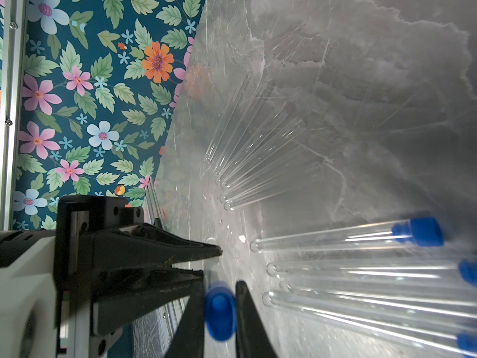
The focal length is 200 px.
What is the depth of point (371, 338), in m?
0.138
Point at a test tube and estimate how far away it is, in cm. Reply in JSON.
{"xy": [418, 231], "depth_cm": 12.6}
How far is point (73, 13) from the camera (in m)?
0.505
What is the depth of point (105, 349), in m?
0.133
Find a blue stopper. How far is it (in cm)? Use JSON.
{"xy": [220, 298], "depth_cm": 9.8}
